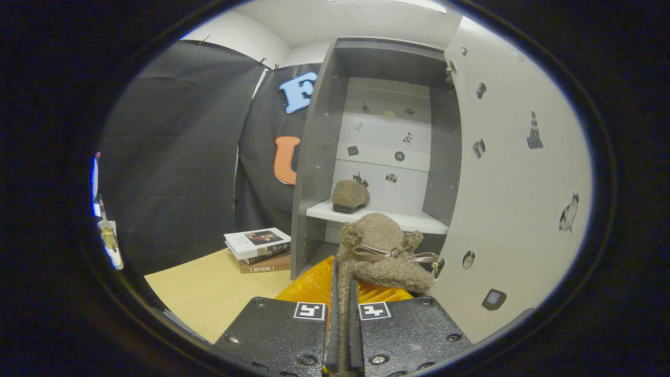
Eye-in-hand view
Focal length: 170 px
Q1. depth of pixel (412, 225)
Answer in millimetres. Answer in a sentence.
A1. The estimated depth of pixel (412, 225) from the camera is 369 millimetres.

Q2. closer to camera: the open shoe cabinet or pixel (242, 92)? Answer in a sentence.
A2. Between the open shoe cabinet and pixel (242, 92), the one more in the foreground is the open shoe cabinet.

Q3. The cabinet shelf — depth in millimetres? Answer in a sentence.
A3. The distance from the camera to the cabinet shelf is 394 millimetres.

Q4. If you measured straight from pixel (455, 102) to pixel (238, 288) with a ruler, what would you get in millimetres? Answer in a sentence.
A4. Measured point to point, pixel (455, 102) and pixel (238, 288) are 894 millimetres apart.

